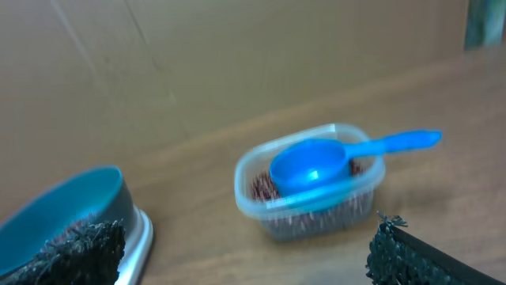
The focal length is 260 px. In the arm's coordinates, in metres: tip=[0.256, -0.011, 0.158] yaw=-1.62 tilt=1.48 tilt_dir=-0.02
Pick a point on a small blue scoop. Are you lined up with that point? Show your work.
Small blue scoop: pixel (310, 165)
Where the gripper would land, going straight down: below the image
Gap right in the image ~ 0.037 m
Gap up in the image ~ 0.202 m
Image right, in the arm's axes = (cos(yaw), sin(yaw)) = (cos(-1.62), sin(-1.62)) = (-0.049, -0.999)
Image up, in the arm's axes = (-sin(yaw), cos(yaw)) = (0.999, -0.049)
Move = gap right * image right + gap up * image up = 0.037 * (-0.049, -0.999) + 0.202 * (0.999, -0.049) = (0.200, -0.047) m
New position = tip + move = (0.256, -0.011) + (0.200, -0.047) = (0.456, -0.058) m
Distance to move = sqrt(0.200**2 + (-0.047)**2) = 0.205 m
Lined up (within 0.02 m)? 0.205 >= 0.02, so no
